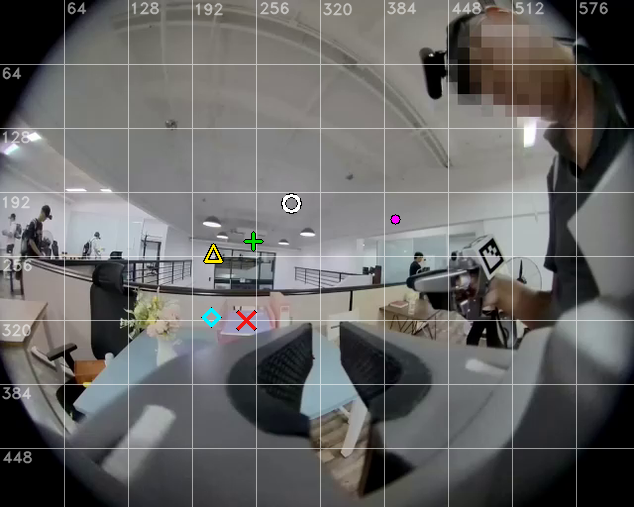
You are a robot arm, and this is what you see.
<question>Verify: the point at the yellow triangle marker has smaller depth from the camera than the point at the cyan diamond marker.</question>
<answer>nope</answer>
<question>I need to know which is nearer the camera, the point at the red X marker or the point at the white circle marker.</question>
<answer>The point at the red X marker sits closer.</answer>
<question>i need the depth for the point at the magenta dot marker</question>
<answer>The camera is 3.59 m from the point at the magenta dot marker.</answer>
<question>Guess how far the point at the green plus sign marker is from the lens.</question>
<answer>Roughly 6.64 m from the viewpoint.</answer>
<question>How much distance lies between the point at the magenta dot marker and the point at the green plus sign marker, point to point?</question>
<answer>Estimated: 5.98 m.</answer>
